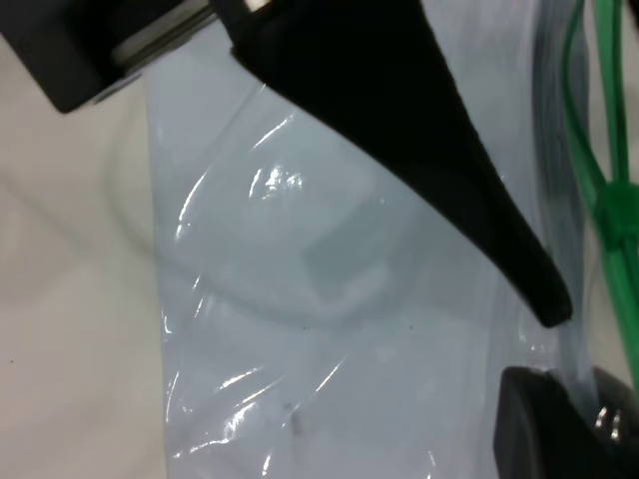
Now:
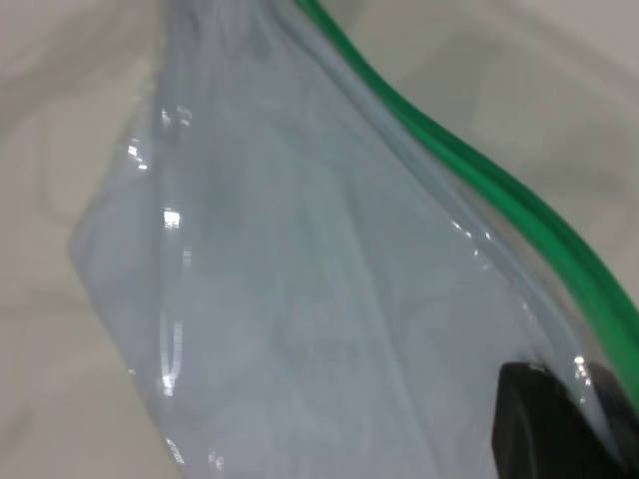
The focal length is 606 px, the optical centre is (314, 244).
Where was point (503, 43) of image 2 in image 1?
out of view
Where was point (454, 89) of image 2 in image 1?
out of view
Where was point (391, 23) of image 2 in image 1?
out of view
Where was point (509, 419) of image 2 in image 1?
on the gripper
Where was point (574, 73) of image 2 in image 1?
out of view
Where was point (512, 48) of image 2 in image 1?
out of view
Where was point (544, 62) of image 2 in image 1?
out of view
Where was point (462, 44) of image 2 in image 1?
out of view
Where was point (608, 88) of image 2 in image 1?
out of view
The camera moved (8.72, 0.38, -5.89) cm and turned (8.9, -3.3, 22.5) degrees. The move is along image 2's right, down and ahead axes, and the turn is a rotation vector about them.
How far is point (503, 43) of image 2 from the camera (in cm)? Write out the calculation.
Same point in image 1: out of view, so can't triangulate
Estimated depth ≈ 29.2 cm
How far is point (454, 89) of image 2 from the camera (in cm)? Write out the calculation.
Same point in image 1: out of view, so can't triangulate
Estimated depth ≈ 29.5 cm
